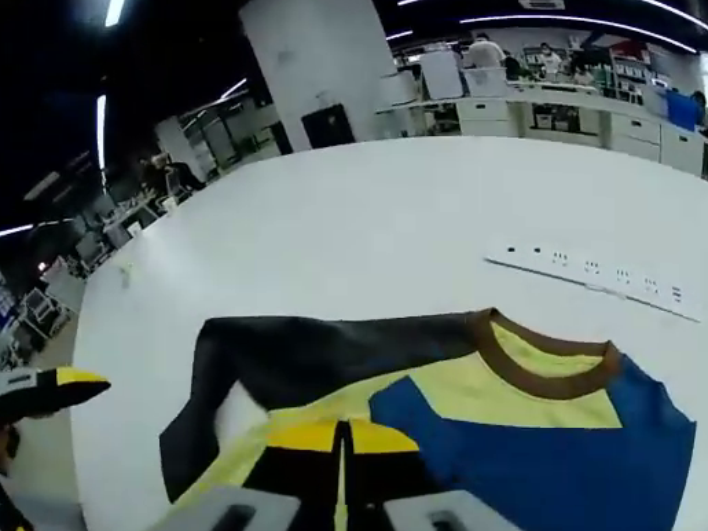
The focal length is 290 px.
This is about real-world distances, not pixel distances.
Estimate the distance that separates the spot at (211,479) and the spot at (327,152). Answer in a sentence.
It comes to 114.8 cm.

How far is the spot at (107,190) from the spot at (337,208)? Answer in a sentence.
It comes to 563.4 cm.

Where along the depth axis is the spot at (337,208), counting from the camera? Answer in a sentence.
The depth is 56.2 cm.

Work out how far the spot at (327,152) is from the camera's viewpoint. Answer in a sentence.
The spot at (327,152) sits about 112.1 cm away.

